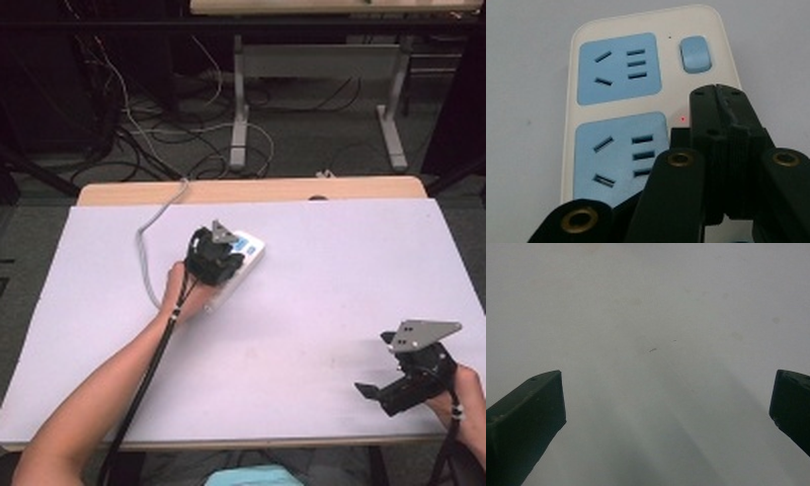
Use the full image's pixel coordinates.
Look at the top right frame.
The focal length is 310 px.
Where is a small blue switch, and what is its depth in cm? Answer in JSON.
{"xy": [695, 56], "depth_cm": 12.9}
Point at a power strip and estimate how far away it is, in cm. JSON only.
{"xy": [607, 60], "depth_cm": 13.3}
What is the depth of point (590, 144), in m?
0.113
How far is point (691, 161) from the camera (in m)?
0.072
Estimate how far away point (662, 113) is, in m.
0.118
